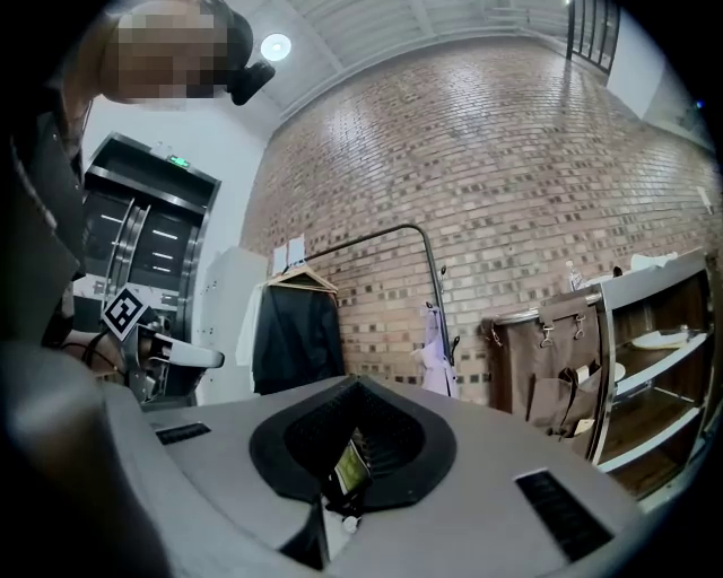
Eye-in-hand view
1. Give a pixel on a rack, and its distance along the optical axis in metres. Not visible? Then just say "not visible".
[384, 231], 0.867 metres
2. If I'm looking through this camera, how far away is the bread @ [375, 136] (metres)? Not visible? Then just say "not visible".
not visible
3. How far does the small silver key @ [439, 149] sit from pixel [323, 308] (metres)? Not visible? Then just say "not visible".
not visible
